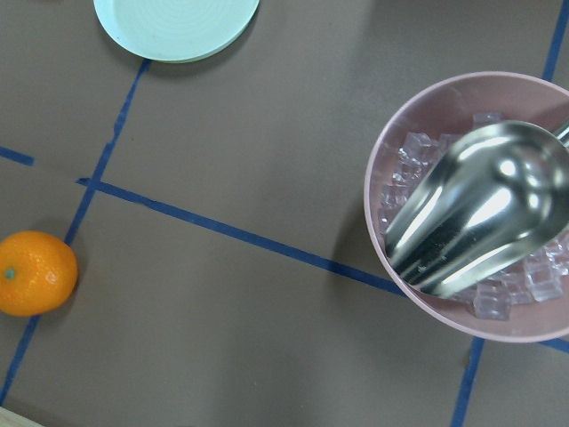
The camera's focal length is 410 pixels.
Along the viewing direction, how far away is point x=16, y=253? A rough figure will do.

14 in

Can you tell how far point x=6, y=173 is from the camera? A rough figure will do.

17 in

what is distance between point x=16, y=253 and point x=418, y=181
A rough figure will do.

14 in

